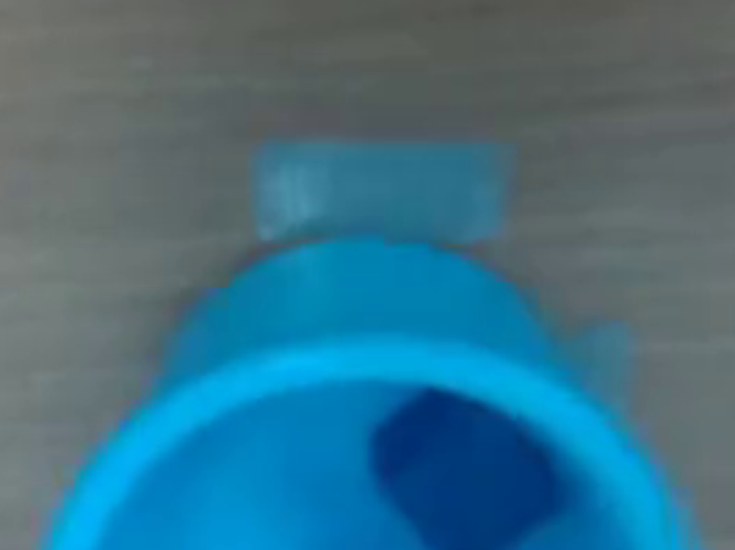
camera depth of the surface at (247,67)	29 cm
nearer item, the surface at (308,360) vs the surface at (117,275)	the surface at (308,360)
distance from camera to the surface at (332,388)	31 cm
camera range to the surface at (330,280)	28 cm
